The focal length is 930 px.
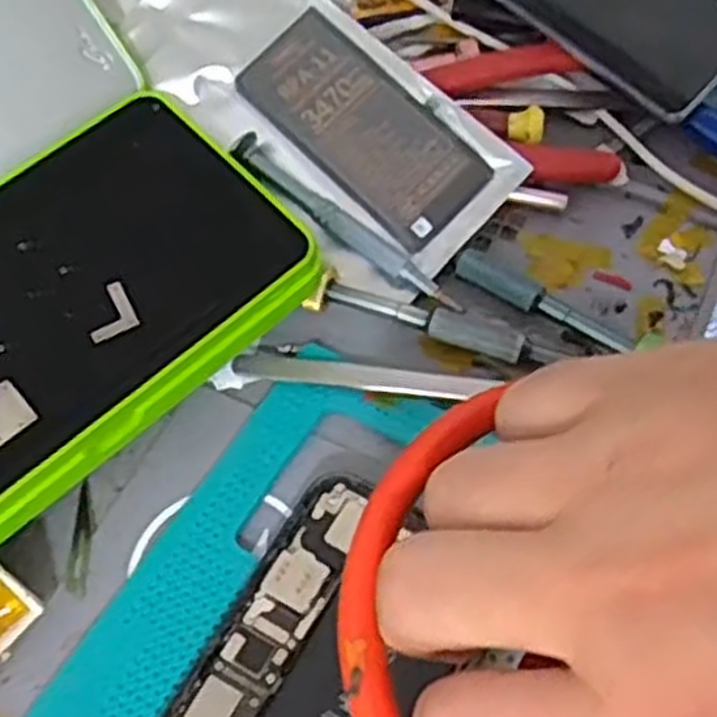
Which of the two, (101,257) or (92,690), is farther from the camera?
(101,257)

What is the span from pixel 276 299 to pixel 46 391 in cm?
8.1

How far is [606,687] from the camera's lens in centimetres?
15.1

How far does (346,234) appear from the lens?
352 mm

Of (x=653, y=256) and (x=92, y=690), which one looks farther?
(x=653, y=256)

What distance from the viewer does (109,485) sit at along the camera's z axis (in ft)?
1.07

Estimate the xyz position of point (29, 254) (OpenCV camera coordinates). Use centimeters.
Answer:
(-11.6, -3.7, 33.6)

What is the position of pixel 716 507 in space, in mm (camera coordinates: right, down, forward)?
(59, 24, 150)

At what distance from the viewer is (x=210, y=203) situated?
0.34 meters

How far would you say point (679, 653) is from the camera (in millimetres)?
146

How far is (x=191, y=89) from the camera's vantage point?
1.233ft

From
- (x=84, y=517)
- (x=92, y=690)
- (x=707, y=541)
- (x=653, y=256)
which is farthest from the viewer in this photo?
(x=653, y=256)

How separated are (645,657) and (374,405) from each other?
0.19m

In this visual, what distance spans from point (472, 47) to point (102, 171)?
0.16 m

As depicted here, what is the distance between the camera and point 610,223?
0.36m

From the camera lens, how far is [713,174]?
1.222ft

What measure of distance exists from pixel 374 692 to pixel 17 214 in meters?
0.23

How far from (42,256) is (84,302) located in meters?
0.03

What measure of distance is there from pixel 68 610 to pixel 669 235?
0.26 m

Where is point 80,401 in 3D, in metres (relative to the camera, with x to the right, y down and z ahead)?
(-0.091, 0.014, 0.309)

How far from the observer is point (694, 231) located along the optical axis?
36.0 centimetres

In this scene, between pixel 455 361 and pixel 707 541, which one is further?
pixel 455 361

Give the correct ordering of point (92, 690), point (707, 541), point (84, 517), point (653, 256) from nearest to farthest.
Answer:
point (707, 541), point (92, 690), point (84, 517), point (653, 256)
